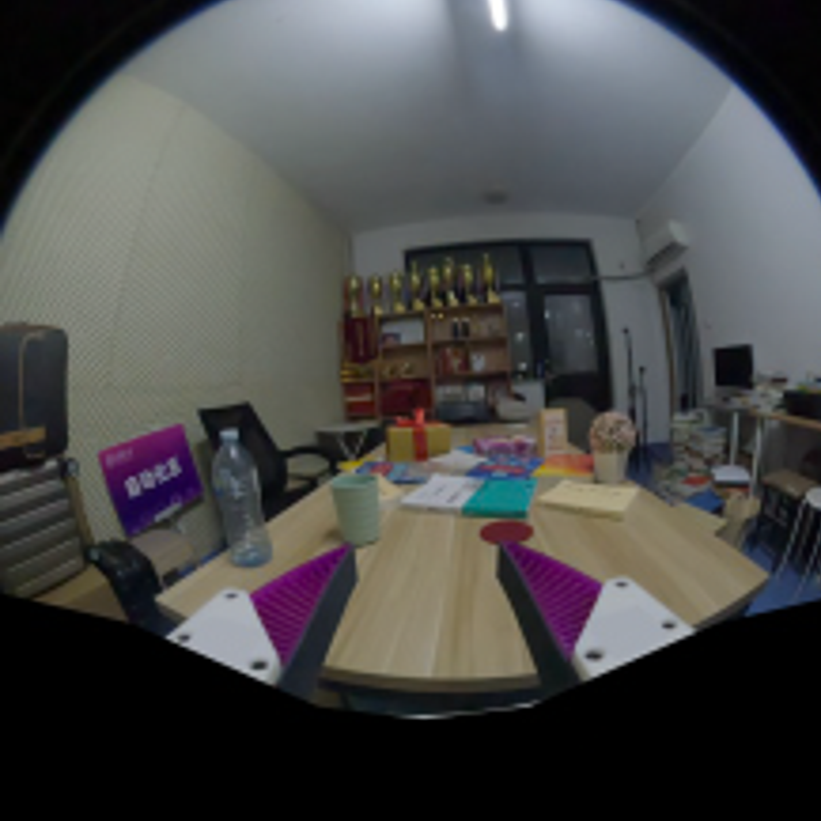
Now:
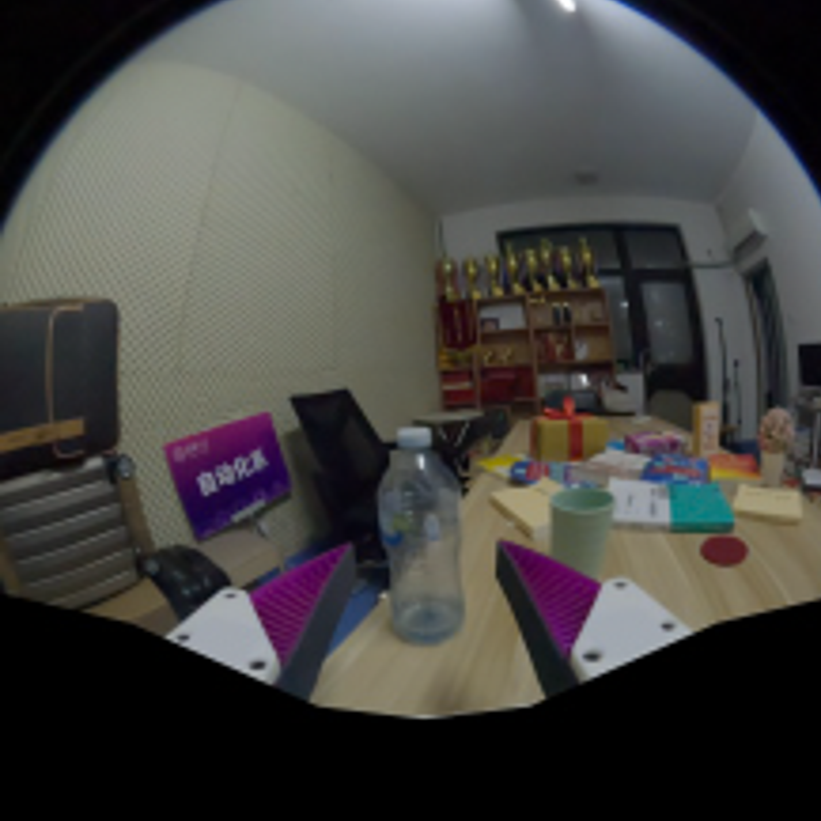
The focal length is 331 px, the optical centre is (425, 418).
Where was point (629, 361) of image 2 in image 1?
[528, 371]
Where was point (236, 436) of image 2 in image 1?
[155, 446]
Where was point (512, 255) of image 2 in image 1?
[415, 272]
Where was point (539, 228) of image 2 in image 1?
[446, 246]
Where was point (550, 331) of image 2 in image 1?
[448, 345]
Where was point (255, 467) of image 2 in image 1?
[171, 473]
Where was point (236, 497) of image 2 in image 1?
[157, 499]
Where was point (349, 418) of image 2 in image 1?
[251, 429]
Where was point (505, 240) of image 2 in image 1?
[411, 258]
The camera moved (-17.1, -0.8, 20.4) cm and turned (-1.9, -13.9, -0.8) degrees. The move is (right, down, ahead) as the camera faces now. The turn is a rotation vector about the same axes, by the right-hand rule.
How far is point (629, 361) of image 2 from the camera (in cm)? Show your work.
In image 1: (528, 371)
Lens distortion: too large to triangulate
Estimated depth ≈ 302.8 cm
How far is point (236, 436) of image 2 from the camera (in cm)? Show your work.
In image 1: (155, 446)
Lens distortion: too large to triangulate
Estimated depth ≈ 130.1 cm
